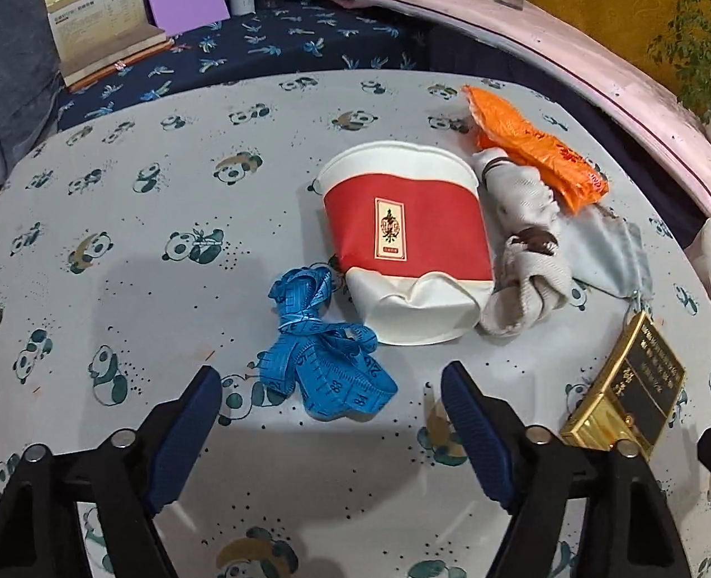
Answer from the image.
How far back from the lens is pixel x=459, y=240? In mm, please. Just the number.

147

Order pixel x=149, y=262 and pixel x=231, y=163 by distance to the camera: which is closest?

pixel x=149, y=262

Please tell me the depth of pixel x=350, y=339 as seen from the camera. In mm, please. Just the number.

126

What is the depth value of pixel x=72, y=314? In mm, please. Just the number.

144

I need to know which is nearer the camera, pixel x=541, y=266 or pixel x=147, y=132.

pixel x=541, y=266

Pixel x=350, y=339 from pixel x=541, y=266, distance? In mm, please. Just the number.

88

